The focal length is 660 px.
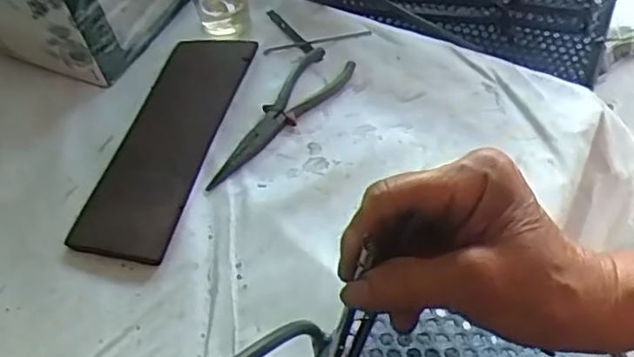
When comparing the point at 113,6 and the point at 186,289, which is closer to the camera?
the point at 186,289

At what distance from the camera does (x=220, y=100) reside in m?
0.629

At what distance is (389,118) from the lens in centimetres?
60.2

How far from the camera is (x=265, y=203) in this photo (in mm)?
548

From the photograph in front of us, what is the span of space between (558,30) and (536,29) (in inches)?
1.00

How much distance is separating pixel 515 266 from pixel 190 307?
0.981 ft

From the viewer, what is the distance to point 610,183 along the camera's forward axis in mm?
680

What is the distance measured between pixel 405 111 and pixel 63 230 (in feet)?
1.030

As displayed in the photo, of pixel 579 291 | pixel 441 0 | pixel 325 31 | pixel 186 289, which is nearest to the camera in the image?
pixel 579 291

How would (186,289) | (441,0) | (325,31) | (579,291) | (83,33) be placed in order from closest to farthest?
(579,291) → (186,289) → (83,33) → (325,31) → (441,0)

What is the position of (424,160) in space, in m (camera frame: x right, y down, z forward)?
(0.094, -0.016, 0.581)

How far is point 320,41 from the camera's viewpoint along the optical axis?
2.230 feet

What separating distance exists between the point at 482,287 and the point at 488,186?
0.133ft

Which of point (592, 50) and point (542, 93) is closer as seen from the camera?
point (542, 93)

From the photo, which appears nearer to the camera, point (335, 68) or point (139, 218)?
point (139, 218)

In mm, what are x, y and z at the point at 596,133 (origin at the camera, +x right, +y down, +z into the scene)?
(256, -41, 606)

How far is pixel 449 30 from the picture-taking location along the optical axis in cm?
82.2

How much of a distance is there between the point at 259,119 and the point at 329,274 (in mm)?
179

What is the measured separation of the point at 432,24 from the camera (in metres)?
0.812

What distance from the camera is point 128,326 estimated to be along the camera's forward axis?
0.491 meters

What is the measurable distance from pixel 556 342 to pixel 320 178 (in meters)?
0.312

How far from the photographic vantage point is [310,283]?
49.5 cm

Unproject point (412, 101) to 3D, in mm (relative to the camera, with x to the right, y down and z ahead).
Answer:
(88, -71, 614)
